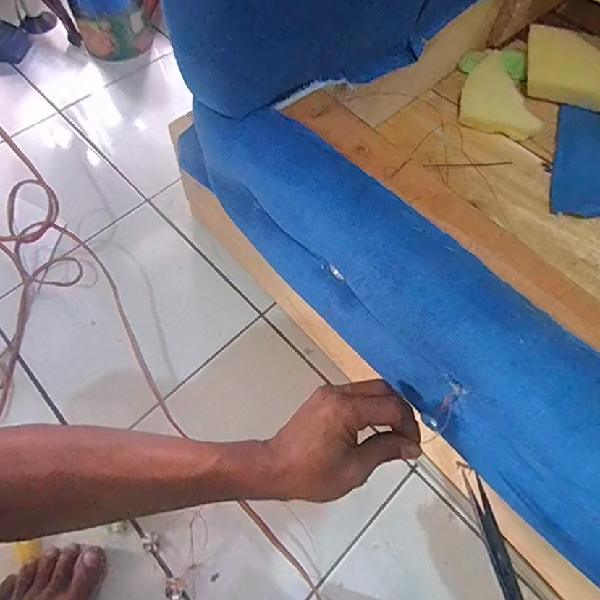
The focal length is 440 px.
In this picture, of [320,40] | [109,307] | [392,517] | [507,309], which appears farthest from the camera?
[109,307]

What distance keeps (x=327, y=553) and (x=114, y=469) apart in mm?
338

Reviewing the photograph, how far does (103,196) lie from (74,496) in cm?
55.2

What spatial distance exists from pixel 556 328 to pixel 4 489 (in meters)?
0.387

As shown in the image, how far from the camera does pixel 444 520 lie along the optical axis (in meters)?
0.574

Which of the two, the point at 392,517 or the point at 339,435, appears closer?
the point at 339,435

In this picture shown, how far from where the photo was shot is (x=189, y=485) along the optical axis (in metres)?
0.345

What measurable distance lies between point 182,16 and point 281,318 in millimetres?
441

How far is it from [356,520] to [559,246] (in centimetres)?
41.1

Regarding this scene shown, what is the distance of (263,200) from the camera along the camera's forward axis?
0.421 meters

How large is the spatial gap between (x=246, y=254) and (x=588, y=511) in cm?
52.2

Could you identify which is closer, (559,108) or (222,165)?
(222,165)

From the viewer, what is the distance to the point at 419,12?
425 millimetres

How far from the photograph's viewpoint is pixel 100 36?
818mm

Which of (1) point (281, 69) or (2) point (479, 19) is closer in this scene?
(1) point (281, 69)

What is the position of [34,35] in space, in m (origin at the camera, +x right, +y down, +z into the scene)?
(-0.558, -0.557, 0.859)

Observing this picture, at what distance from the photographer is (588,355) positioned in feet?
1.011

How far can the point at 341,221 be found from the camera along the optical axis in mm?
387

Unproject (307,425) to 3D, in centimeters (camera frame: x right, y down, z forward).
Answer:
(0.6, 10.0, 36.3)

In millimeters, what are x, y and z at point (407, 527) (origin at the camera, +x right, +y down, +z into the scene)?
(132, 279, 575)

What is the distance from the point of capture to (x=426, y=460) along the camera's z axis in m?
0.601

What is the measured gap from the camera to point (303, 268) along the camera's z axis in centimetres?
43.3

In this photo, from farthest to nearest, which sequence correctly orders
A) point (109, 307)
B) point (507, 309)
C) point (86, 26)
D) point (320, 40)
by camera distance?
1. point (86, 26)
2. point (109, 307)
3. point (320, 40)
4. point (507, 309)
